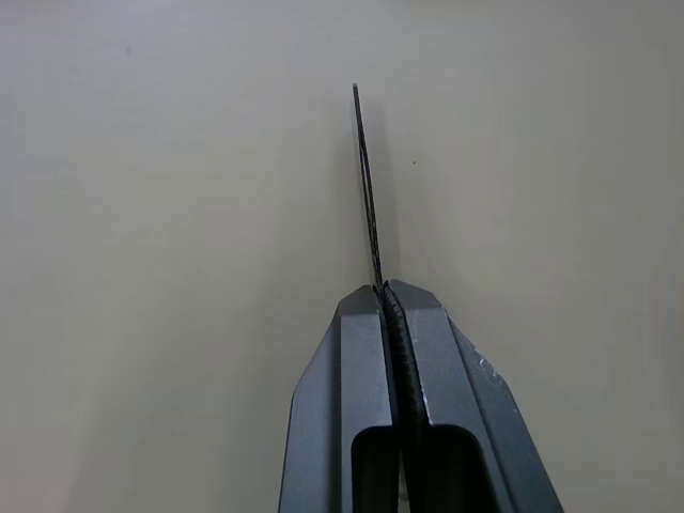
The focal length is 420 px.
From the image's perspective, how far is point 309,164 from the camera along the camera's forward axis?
0.14 m

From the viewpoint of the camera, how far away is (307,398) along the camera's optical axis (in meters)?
0.06

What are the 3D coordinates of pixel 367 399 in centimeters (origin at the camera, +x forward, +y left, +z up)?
(6.1, -0.4, -2.1)

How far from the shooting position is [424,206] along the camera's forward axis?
131 mm

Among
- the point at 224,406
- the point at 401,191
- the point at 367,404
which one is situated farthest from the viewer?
the point at 401,191

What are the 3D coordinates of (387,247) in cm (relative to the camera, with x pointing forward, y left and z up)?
(12.4, -1.3, 0.2)

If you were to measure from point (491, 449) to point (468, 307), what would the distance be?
0.200 feet

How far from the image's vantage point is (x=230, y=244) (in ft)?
0.42

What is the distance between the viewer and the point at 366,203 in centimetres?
12.8

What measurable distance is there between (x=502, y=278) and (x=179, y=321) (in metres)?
0.09

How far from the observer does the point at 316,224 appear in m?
0.13

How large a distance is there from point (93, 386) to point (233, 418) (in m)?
0.04

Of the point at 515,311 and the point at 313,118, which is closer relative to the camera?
the point at 515,311

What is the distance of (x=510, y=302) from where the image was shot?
115 mm

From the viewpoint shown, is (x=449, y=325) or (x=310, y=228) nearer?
(x=449, y=325)

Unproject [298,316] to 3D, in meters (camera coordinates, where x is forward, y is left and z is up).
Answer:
(0.115, 0.012, -0.017)

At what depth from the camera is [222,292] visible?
0.393ft

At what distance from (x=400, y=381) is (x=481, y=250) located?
6.5 centimetres

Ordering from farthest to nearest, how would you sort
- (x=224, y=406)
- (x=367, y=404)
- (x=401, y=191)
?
1. (x=401, y=191)
2. (x=224, y=406)
3. (x=367, y=404)

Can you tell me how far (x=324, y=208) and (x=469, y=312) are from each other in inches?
2.10

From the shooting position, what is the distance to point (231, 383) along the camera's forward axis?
10.7 centimetres

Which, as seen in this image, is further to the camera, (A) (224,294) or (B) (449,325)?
(A) (224,294)
